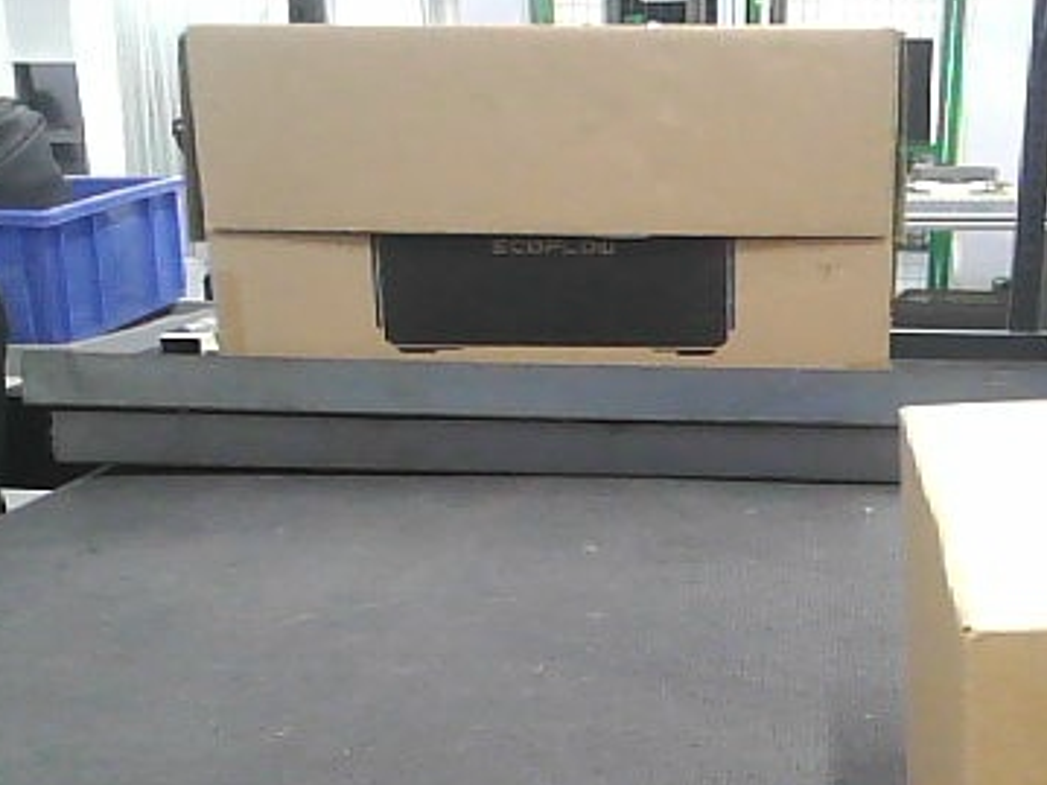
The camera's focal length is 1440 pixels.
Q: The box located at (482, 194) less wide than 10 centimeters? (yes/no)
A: No
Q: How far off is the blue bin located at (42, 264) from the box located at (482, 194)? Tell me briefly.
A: I'd say 70.5 centimeters.
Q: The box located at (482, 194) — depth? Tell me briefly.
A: Depth: 94.4 centimeters.
